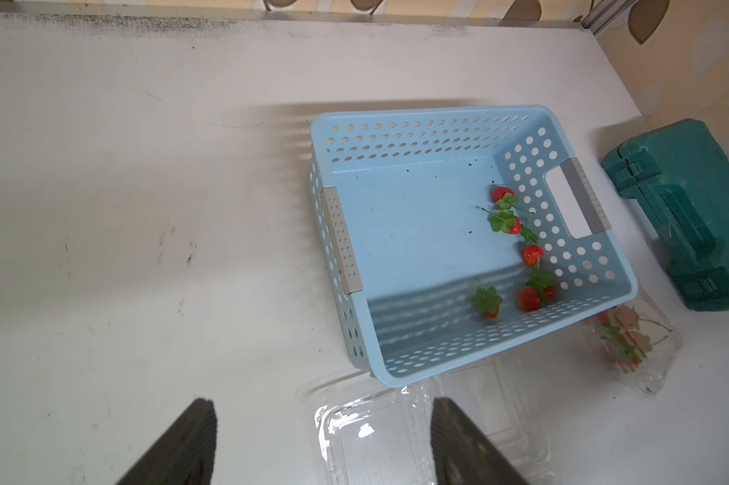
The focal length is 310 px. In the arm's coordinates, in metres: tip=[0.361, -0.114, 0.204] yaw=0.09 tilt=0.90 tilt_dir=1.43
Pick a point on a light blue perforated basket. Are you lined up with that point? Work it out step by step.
Light blue perforated basket: pixel (424, 119)
Where the gripper would land if lowered straight down: (262, 391)
Error right in the image ≈ 0.134 m
Error up in the image ≈ 0.233 m
Image right, in the arm's axes = (cos(yaw), sin(yaw)) = (cos(0.09), sin(0.09)) = (0.996, 0.090)
Image up, in the arm's axes = (-sin(yaw), cos(yaw)) = (-0.090, 0.996)
Move = error right × image right + error up × image up = 0.134 × (0.996, 0.090) + 0.233 × (-0.090, 0.996) = (0.112, 0.244) m
Target = tip + move = (0.361, -0.114) + (0.112, 0.244) = (0.473, 0.130) m
Length of the move = √(0.112² + 0.244²) = 0.268 m
Lined up (within 0.02 m)? 0.268 ≥ 0.02, so no
